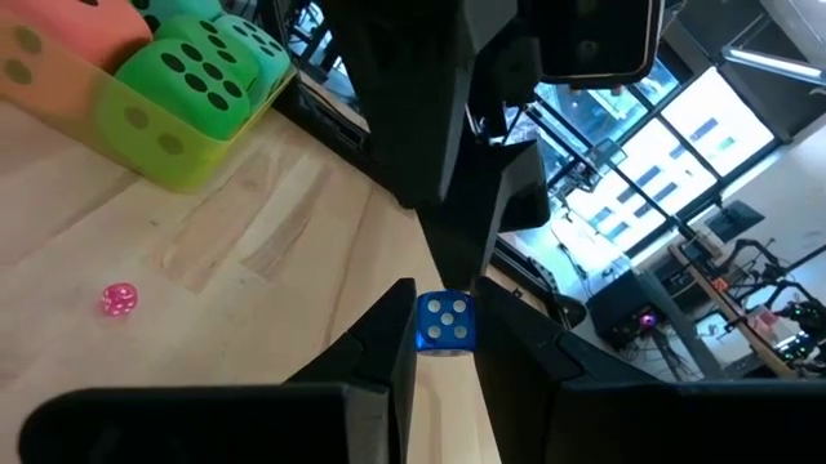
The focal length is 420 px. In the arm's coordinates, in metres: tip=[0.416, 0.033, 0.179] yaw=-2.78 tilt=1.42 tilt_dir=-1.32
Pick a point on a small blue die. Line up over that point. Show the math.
Small blue die: at (445, 321)
Spot straight below the gripper: below the picture
Offset right in the picture ≈ -0.005 m
Offset up in the picture ≈ -0.013 m (measured parallel to the ground, though from here the point appears above the landing spot)
Picture right, in the arm's axes = (cos(yaw), sin(yaw)) = (cos(-2.78), sin(-2.78)) = (-0.935, -0.354)
Picture up, in the arm's axes = (-sin(yaw), cos(yaw)) = (0.354, -0.935)
Move = offset right × picture right + offset up × picture up = -0.005 × (-0.935, -0.354) + (-0.013) × (0.354, -0.935) = (0.000, 0.014) m
Target = tip + move = (0.416, 0.033) + (0.000, 0.014) = (0.416, 0.047) m
Distance to move = √(0.000² + 0.014²) = 0.014 m
Lined up before the move (within 0.02 m)? 0.014 < 0.02, so yes
